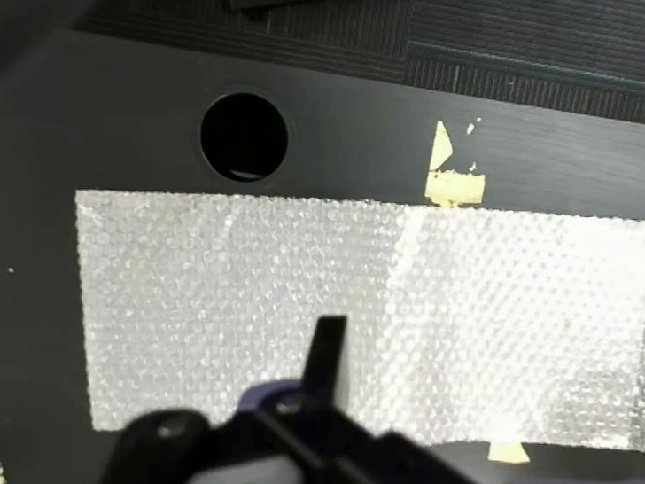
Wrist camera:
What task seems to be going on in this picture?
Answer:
Unclear; a gripper hovers over a silvery sheet
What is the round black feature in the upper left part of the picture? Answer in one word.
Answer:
Hole
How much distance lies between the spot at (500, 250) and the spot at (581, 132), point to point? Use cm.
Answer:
Straight line: 12.3 cm.
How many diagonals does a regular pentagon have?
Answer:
Five diagonals
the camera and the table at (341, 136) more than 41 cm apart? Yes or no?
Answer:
yes
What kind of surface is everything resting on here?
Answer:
It looks like a dark, smooth tabletop with a round hole in it.
